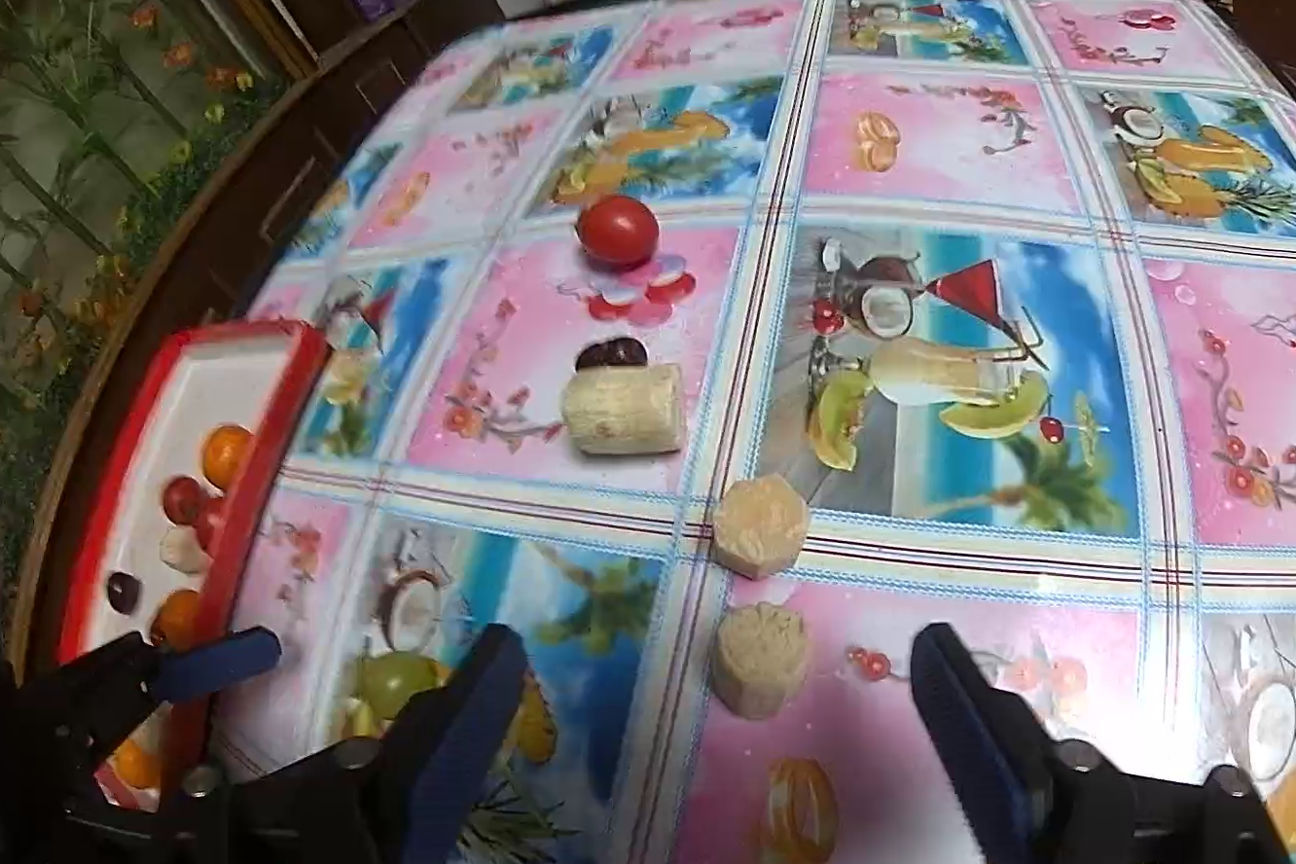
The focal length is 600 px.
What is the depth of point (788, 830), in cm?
14.3
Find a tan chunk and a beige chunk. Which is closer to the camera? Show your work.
Tan chunk: at (615, 410), depth: about 18.3 cm
Beige chunk: at (761, 642), depth: about 14.5 cm
Depths: 14.5 < 18.3
Closer: beige chunk
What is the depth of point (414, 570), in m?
0.208
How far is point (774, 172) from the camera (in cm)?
25.1
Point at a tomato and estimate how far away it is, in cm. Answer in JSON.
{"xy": [615, 229], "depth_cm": 22.4}
